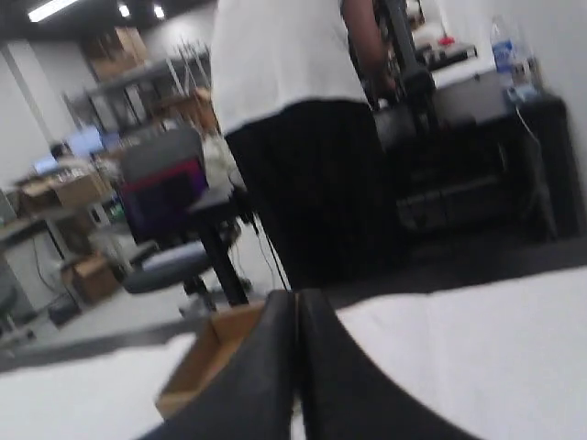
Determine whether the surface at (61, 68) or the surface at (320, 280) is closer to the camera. surface at (320, 280)
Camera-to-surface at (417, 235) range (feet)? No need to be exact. 7
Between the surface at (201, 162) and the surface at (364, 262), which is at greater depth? surface at (201, 162)
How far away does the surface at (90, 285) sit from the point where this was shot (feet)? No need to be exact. 11
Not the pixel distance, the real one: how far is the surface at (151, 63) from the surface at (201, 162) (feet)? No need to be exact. 11
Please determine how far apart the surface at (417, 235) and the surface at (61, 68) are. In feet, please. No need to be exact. 15
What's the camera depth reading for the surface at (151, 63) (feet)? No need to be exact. 16
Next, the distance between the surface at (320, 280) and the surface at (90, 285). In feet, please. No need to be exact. 9
